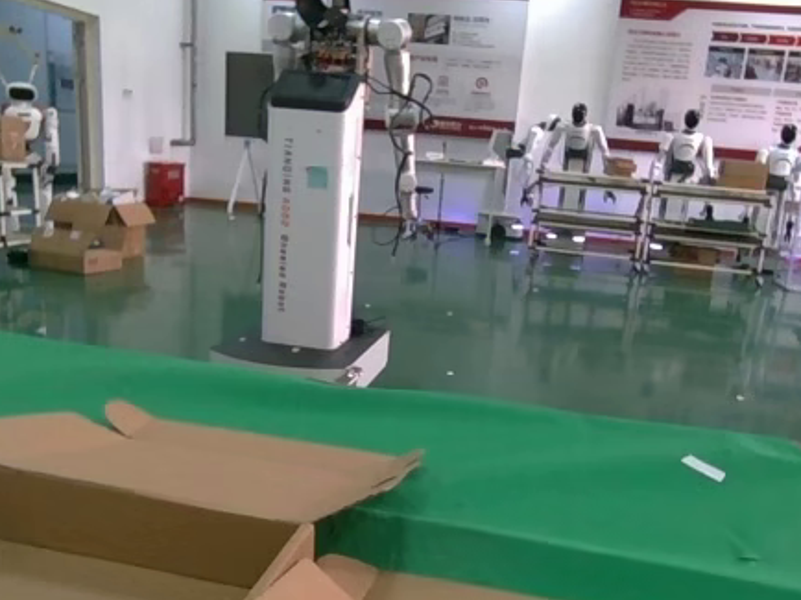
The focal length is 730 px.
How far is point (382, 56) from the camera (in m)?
2.577
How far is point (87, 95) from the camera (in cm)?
609.5
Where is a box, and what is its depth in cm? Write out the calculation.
Location: (735, 174)
Opposite edges: (719, 172), (767, 177)
Apparent span = sqrt((767 - 719)**2 + (177 - 172)**2) = 48 px
True span ~ 36.9 cm
Depth = focal length * true span / apparent span = 730 * 36.9 / 48 = 561.2 cm
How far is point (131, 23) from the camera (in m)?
6.293
